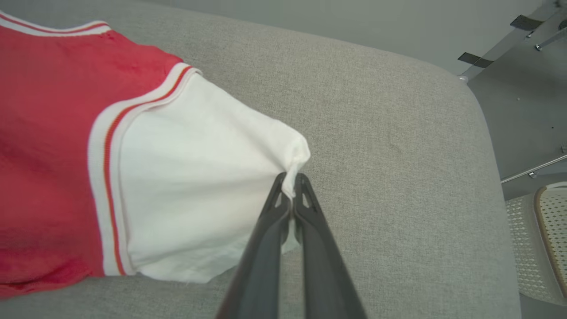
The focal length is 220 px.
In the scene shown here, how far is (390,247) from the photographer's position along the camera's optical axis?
0.200 m

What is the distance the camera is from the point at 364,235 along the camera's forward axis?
20.0 centimetres

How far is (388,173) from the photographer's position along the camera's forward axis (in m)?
0.226

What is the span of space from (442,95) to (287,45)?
0.221 metres

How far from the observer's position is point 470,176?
246 millimetres

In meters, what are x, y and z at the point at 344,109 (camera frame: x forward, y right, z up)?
(0.248, 0.070, 0.057)

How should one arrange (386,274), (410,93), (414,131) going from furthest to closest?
(410,93) > (414,131) > (386,274)

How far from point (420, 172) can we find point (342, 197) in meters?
0.098

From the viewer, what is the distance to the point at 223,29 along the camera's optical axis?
0.278 m

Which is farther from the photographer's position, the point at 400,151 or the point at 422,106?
the point at 422,106

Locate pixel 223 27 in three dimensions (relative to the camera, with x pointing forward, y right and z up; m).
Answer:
(0.280, -0.079, 0.173)

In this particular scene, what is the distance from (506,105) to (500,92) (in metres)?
0.065

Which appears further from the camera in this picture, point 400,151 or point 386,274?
point 400,151

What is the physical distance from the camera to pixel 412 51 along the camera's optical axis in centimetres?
44.6

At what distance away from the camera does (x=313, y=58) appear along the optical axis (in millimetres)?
275

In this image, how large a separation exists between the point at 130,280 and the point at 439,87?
410 mm

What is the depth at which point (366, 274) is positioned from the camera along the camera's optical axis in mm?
189

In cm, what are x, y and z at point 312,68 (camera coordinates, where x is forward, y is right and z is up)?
(26.7, 3.6, 11.3)

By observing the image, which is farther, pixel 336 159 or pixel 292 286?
pixel 336 159

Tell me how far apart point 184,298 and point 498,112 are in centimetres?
122.2

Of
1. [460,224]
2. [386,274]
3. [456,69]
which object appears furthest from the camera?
[456,69]

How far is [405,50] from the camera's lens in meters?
0.447

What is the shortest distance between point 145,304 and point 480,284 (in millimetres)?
303
